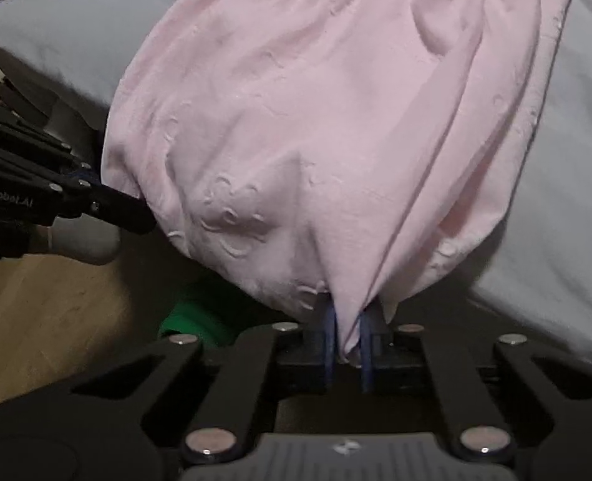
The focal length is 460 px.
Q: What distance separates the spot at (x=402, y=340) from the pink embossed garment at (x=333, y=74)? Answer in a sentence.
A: The distance is about 15.8 cm.
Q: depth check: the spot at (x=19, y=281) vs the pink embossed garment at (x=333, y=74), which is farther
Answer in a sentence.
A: That's the spot at (x=19, y=281).
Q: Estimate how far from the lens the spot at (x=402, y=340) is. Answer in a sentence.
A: It's about 9.7 cm away.
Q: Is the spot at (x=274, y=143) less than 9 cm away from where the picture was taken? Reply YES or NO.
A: NO
